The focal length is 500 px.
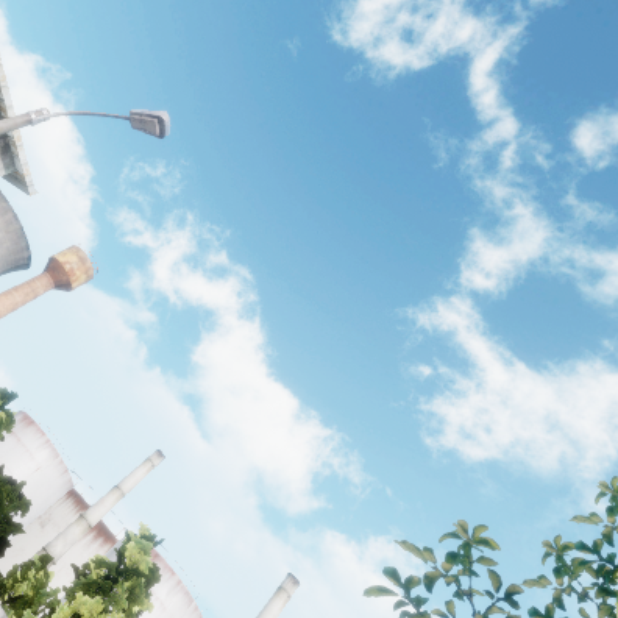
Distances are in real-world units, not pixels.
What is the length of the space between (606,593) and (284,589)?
2252 inches

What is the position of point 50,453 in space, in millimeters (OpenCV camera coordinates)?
(-34194, 18484, 63388)

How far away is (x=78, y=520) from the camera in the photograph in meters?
56.0

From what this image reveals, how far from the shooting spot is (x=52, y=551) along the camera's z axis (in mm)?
53252

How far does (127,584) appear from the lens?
2750cm

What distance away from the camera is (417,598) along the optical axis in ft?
11.0

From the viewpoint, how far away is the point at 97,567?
26.9m

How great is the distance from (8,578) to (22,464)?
100.0ft

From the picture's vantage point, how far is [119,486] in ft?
195

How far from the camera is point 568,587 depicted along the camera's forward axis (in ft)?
17.6

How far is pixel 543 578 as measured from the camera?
5430mm

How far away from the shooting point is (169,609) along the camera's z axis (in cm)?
5313

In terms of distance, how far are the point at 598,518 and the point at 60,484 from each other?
72.6 metres

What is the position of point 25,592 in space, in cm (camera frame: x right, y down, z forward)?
(-1980, 1924, 3429)

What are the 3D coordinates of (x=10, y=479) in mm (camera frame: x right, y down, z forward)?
(-21186, 11798, 33810)
